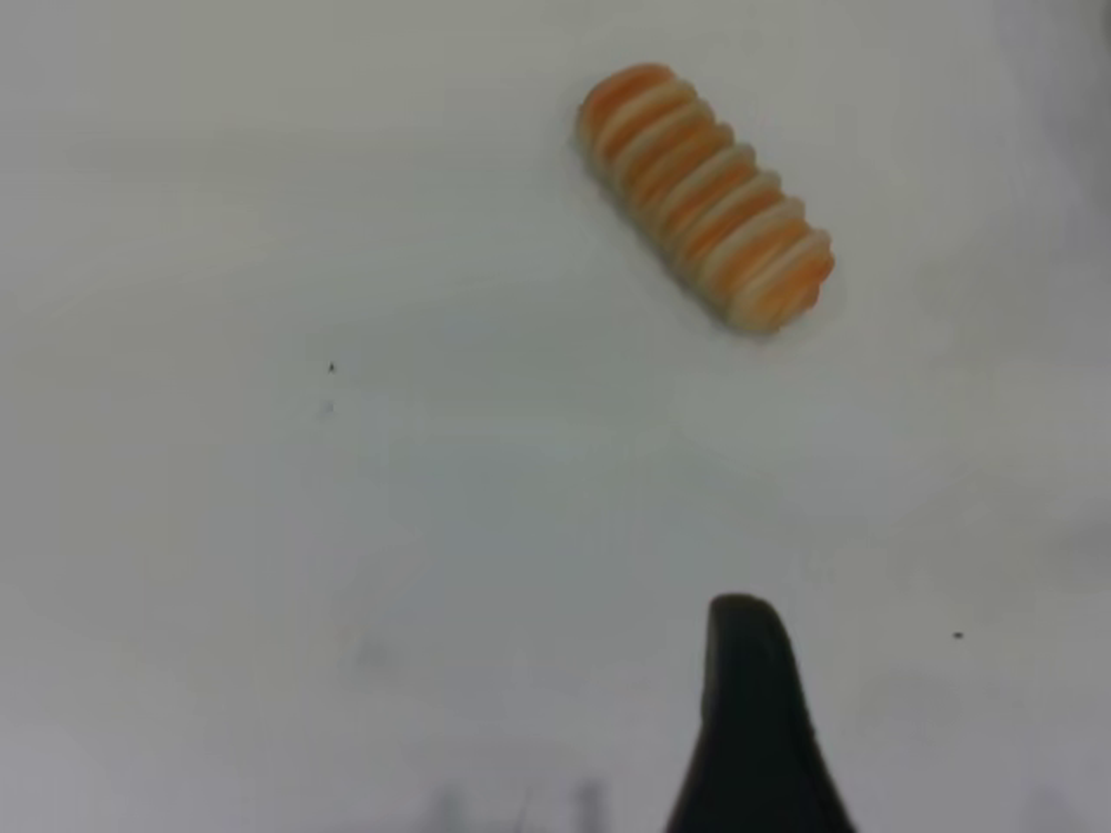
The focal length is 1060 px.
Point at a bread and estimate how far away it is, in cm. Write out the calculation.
Position in the image: (738, 242)
Endpoints: (598, 87), (805, 309)
Size in the image = sqrt((805 - 598)^2 + (309 - 87)^2) = 304 px
Physical size ≈ 14.4 cm
Depth = focal length * physical size / size in the image = 1060 * 14.4 / 304 = 50.2 cm
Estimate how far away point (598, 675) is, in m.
0.439
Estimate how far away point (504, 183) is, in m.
0.518
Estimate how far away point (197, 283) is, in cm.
48.9
